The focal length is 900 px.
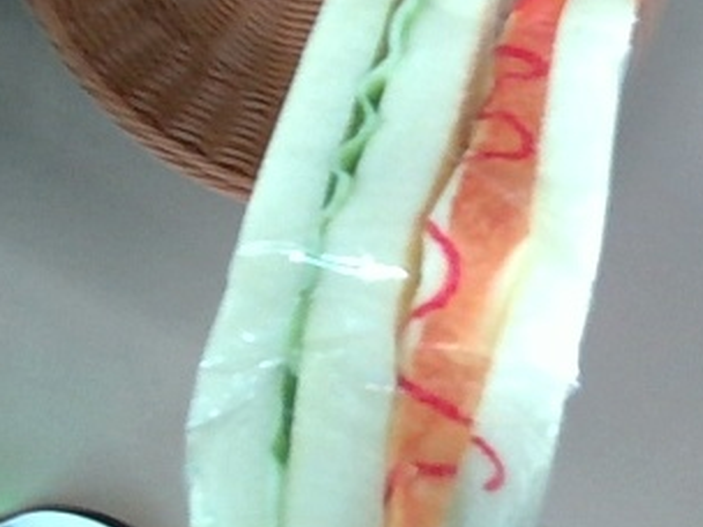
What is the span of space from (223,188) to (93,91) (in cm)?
7.5

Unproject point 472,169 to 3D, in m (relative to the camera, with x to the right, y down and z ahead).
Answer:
(0.017, -0.013, 0.121)

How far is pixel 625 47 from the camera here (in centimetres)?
13.3

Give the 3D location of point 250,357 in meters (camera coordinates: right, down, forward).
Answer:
(-0.012, 0.012, 0.118)

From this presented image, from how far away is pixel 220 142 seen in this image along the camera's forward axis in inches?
17.77

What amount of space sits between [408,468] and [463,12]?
7.2 centimetres

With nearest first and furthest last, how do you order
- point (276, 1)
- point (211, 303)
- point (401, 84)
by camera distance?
point (401, 84) → point (276, 1) → point (211, 303)

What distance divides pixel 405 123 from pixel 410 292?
1.05 inches

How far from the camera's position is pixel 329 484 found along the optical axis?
0.353 ft

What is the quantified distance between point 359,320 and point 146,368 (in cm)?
49.3

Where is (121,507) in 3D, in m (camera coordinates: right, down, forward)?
(-0.153, 0.164, 0.650)

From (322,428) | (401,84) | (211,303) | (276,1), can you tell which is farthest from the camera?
(211,303)

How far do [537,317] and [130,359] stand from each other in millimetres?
501

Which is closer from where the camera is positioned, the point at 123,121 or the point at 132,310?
the point at 123,121

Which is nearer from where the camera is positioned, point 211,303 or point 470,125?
point 470,125

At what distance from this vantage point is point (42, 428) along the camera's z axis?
0.636m

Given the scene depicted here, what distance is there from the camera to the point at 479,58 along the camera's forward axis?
0.134m

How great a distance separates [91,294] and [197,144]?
16.5 centimetres

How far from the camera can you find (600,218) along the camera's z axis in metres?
0.121

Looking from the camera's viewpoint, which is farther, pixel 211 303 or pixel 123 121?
pixel 211 303

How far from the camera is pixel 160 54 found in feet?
1.489

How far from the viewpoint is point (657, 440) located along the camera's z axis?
50.2cm

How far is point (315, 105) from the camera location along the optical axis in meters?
0.134
